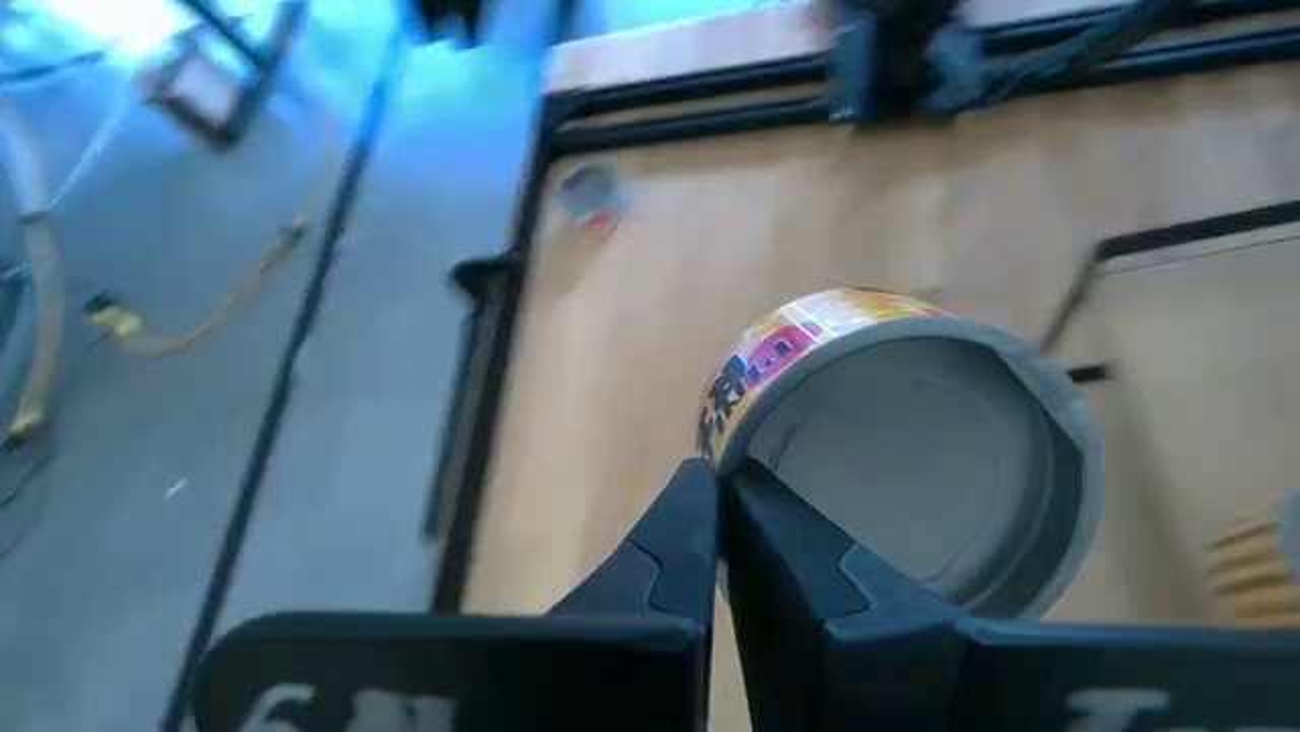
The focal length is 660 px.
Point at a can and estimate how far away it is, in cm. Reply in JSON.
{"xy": [908, 415], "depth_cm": 11.6}
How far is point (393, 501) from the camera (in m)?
1.627
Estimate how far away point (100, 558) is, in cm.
185.2
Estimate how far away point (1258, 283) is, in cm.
46.0
